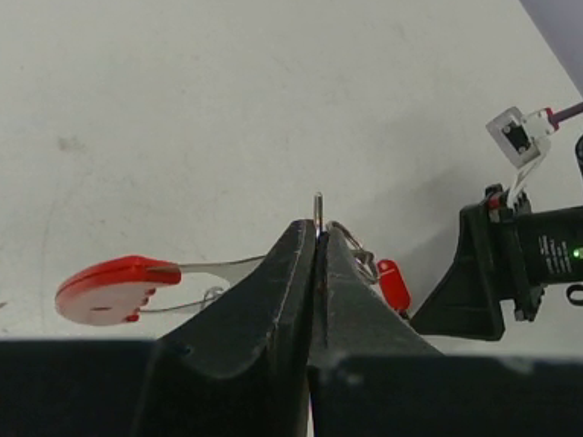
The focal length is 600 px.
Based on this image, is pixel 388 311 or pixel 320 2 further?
pixel 320 2

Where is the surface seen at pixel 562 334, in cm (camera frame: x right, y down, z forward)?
(28.1, 12.0, 61.0)

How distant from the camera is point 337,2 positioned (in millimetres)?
636

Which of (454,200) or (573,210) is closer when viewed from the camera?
(573,210)

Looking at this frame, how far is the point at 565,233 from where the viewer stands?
0.420 meters

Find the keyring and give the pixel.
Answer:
(119, 288)

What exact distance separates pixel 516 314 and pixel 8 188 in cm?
38.8

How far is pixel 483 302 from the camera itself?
0.454 m

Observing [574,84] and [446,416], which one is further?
[574,84]

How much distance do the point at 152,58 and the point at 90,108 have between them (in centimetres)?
7.5

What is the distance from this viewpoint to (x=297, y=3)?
613 millimetres

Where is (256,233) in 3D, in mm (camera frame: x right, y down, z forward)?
(-29, 12, 512)

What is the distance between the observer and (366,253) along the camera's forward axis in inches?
21.28

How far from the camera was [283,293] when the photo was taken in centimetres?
10.0

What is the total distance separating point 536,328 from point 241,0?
0.444 metres

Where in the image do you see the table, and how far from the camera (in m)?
(82, 26), 0.510 m

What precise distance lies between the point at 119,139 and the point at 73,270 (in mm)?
112

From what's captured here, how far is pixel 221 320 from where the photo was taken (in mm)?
89

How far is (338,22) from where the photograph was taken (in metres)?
0.628
